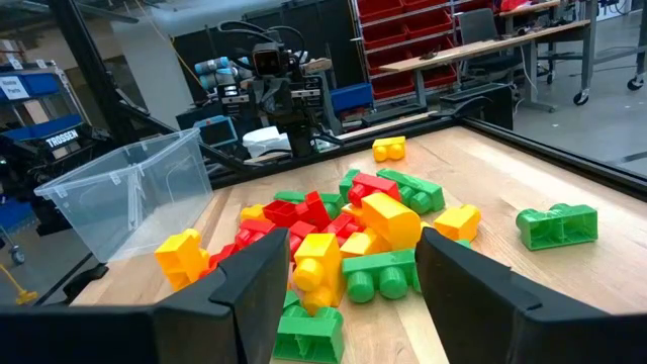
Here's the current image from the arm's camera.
Input: If the green block at (562, 226) were pushed straight toward the yellow block at (389, 216), which way would it move from the camera's view, left or right? Return JSON.
Output: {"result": "left"}
Input: Between the claim that the yellow block at (389, 216) is further left than the green block at (562, 226) and the claim that the green block at (562, 226) is further left than the yellow block at (389, 216), which is mistaken, the first claim or the second claim? Return JSON.
Output: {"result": "the second claim"}
Input: Would a gripper entering from the left border of the photo reach the glossy yellow-orange plastic brick at (457, 222) sooner than one entering from the right border? Return JSON.
Output: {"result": "no"}
